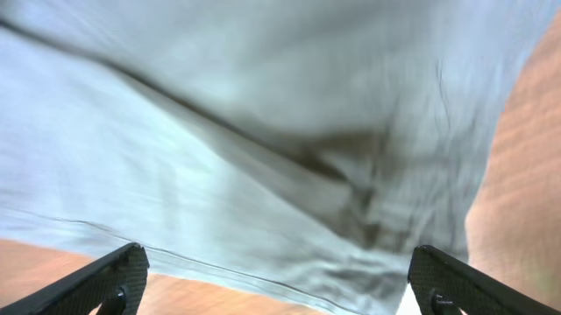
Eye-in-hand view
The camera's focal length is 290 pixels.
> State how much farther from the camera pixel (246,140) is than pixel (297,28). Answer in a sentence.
It's 0.029 metres deeper.
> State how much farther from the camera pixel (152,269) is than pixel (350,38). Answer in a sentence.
It's 0.087 metres deeper.
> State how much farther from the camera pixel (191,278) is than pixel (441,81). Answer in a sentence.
It's 0.083 metres deeper.
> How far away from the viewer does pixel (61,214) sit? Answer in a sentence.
That's 0.244 metres.
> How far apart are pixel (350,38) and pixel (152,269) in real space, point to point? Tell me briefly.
Approximately 0.244 metres.
